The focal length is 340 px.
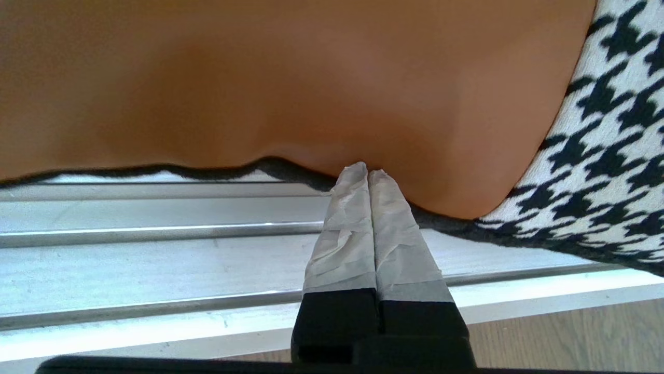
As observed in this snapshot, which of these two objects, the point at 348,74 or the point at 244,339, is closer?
the point at 348,74

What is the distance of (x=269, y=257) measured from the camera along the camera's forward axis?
0.717 ft

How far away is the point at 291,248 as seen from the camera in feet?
0.730

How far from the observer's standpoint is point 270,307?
216mm

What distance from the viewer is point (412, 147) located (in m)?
0.167

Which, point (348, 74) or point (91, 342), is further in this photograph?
point (91, 342)

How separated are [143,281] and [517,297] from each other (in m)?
0.264

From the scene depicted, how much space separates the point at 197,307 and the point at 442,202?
0.525ft

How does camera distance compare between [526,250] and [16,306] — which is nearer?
[16,306]

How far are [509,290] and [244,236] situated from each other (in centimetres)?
20.4

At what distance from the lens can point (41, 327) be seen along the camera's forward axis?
7.32 inches

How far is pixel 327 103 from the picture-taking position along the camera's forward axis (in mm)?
145

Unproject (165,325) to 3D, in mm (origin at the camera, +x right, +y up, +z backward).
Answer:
(-98, -79, -199)

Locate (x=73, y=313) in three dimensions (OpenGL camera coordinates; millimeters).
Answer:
(-146, -68, -190)

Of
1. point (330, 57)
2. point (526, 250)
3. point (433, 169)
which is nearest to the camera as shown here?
point (330, 57)

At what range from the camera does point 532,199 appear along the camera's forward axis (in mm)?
198

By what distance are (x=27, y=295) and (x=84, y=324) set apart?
0.108 ft

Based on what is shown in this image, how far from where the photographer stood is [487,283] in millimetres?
257

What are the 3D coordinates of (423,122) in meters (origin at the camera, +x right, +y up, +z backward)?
(0.042, 0.032, -0.158)

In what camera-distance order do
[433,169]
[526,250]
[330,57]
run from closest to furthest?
[330,57] → [433,169] → [526,250]

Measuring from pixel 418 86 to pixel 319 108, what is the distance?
0.044 meters

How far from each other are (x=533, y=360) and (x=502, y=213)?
22.8 cm

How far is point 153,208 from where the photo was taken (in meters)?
0.205
